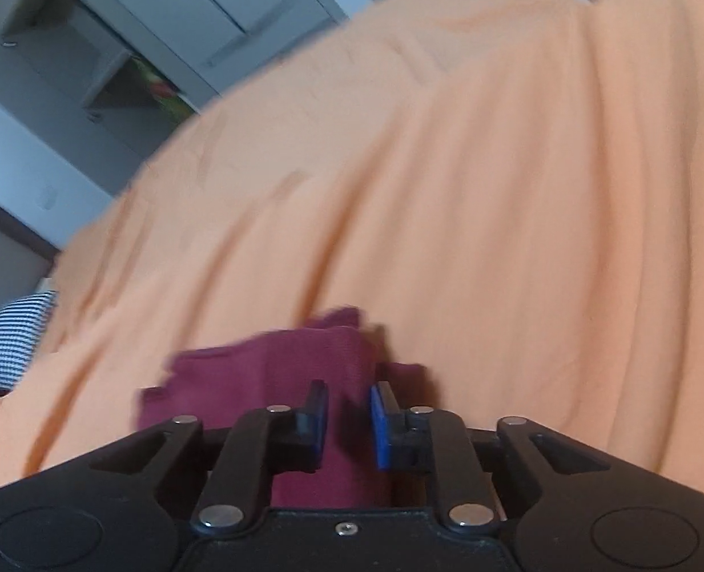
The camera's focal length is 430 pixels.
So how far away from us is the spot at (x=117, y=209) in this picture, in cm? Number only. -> 133.6
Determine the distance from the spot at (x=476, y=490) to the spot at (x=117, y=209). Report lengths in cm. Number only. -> 156.2
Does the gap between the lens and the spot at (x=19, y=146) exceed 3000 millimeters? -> No.
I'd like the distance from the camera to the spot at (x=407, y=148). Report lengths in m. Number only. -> 0.272
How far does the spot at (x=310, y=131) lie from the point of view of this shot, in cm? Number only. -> 69.6
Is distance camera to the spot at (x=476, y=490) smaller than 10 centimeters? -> Yes.
